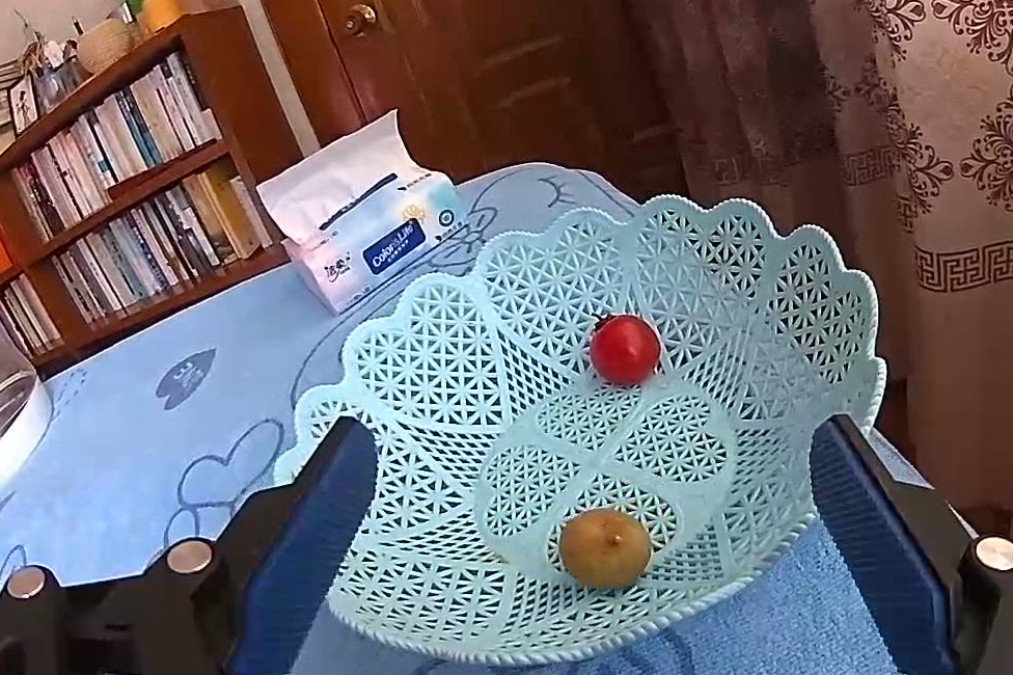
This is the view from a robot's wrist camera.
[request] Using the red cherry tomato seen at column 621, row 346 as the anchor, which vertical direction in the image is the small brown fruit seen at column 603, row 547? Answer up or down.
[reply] Down
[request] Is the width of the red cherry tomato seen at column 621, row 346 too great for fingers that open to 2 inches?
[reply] Nope
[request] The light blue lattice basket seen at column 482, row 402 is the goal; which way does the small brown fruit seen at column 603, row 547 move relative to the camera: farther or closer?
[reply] Farther
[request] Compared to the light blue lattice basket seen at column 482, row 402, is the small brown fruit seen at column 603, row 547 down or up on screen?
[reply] Down
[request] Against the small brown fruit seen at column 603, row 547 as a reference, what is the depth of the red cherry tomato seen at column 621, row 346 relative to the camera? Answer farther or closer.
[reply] Farther
